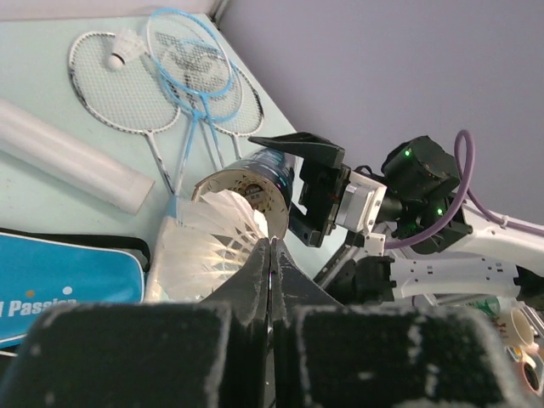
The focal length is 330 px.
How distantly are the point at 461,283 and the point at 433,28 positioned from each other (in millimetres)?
508

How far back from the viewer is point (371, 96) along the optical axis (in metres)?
0.80

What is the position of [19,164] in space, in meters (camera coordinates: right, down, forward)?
(-0.371, -0.061, 0.476)

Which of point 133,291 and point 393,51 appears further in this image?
point 393,51

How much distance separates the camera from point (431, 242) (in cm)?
41.3

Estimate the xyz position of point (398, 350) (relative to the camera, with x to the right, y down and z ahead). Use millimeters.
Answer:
(12, 14, 32)

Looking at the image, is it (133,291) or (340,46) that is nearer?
(133,291)

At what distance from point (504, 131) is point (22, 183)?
2.851ft

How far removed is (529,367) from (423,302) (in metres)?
0.26

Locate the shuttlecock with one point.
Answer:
(208,246)

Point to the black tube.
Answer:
(247, 182)

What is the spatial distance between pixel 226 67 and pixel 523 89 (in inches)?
24.95

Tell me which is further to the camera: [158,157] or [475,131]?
[475,131]

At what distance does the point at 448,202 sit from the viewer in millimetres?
381

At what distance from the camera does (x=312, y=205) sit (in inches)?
15.67

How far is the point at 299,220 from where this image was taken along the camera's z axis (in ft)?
1.27

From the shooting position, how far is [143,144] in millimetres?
609

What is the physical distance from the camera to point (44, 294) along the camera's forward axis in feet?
1.35

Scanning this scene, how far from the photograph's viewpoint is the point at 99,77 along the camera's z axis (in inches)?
24.27
